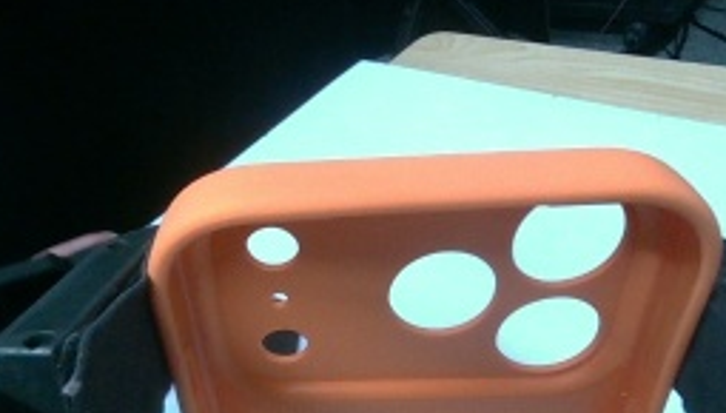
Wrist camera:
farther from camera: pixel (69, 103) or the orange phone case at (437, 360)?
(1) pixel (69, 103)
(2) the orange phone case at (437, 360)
1
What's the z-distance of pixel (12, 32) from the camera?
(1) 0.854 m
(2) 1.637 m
1
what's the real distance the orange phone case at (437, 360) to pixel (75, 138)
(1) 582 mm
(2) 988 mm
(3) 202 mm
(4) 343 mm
2
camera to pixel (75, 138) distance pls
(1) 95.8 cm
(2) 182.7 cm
1
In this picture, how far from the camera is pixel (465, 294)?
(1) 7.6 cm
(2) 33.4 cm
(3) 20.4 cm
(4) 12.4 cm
2
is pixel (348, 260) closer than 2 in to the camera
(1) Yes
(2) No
2
